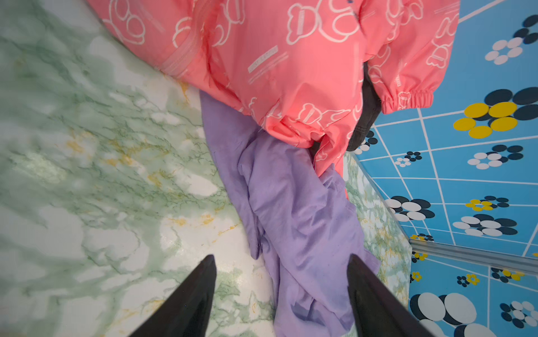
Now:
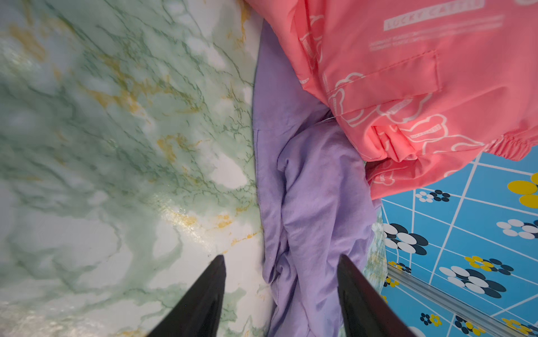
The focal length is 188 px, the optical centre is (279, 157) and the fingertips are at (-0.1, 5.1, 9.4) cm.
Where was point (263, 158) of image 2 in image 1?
[223, 169]
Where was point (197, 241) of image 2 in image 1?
[190, 235]
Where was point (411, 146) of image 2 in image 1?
[311, 127]
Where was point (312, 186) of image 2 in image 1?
[264, 177]
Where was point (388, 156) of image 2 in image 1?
[306, 139]
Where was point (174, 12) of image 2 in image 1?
[140, 104]
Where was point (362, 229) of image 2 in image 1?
[314, 197]
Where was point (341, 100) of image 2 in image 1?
[254, 115]
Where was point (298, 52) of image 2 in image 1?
[223, 96]
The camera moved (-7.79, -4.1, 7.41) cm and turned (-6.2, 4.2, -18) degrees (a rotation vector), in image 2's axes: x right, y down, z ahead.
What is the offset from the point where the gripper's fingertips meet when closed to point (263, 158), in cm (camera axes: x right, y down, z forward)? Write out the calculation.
In image 1: (223, 169)
Lens distortion: small
Without the rotation = (223, 169) rotated by (6.2, -4.2, 18) degrees = (210, 128)
Disparity in x = 210 − 263 = -53 px
Pixels from centre = 210 − 279 = -69 px
Depth = (focal length × move right − pixels from centre × move ahead) ÷ disparity = (188 × (-7.79) − (-69) × 7.41) ÷ (-53) = (-1464.52 − (-511.29)) ÷ (-53) = -953.23 ÷ (-53) = 18.0 cm
Right of the camera = (x − centre x) × depth ÷ focal length = (263 − 279) × 18.0 ÷ 188 = -1.5 cm
Down from the camera = (y − centre y) × depth ÷ focal length = (158 − 157) × 18.0 ÷ 188 = 0.1 cm
Offset = (right, down, depth) − fingertips = (-1.5, 0.1, 18.0) − (-0.1, 5.1, 9.4) = (-1.4, -5.0, 8.6) cm
Would the fingertips close on that exact spot? no
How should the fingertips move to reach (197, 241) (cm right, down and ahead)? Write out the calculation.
In image 1: (190, 235)
Lens distortion: small
Without the rotation = (190, 235) rotated by (6.2, -4.2, 18) degrees = (159, 182)
Disparity in y = 182 − 241 = -59 px
Pixels from centre = 182 − 157 = 25 px
Depth = (focal length × move down − pixels from centre × move ahead) ÷ disparity = (188 × (-4.1) − 25 × 7.41) ÷ (-59) = (-770.8 − 185.25) ÷ (-59) = -956.05 ÷ (-59) = 16.2 cm
Right of the camera ≈ -7.1 cm
Down from the camera ≈ 6.8 cm
Offset = (right, down, depth) − fingertips = (-7.1, 6.8, 16.2) − (-0.1, 5.1, 9.4) = (-7.0, 1.7, 6.8) cm
Would the fingertips close on that exact spot? no
